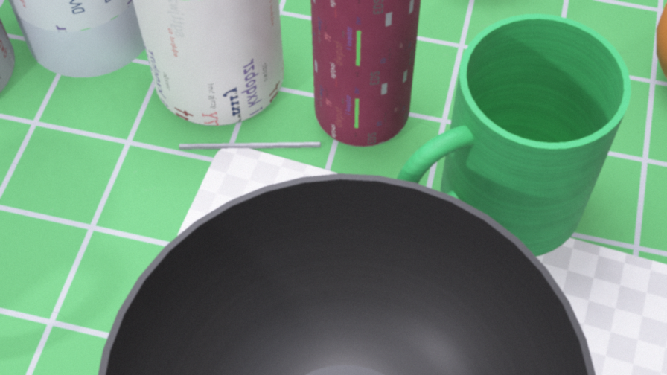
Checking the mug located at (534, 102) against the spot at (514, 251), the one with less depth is the spot at (514, 251).
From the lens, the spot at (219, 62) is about 50.2 cm away.
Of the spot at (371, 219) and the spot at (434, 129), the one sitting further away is the spot at (434, 129).
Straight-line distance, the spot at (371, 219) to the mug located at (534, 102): 12.0 cm.
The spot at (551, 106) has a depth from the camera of 50.9 cm.
